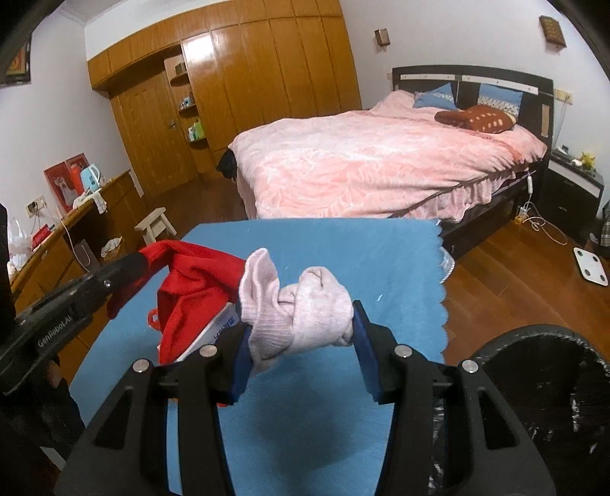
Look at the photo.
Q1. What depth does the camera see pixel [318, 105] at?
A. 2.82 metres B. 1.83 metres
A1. A

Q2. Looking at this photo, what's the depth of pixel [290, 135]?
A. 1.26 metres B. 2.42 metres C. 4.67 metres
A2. A

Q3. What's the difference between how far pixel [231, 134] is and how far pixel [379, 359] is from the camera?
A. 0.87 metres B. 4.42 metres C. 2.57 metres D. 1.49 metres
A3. C

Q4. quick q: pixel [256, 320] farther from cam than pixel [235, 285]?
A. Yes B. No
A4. B

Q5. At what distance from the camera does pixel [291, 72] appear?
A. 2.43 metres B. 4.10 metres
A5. A

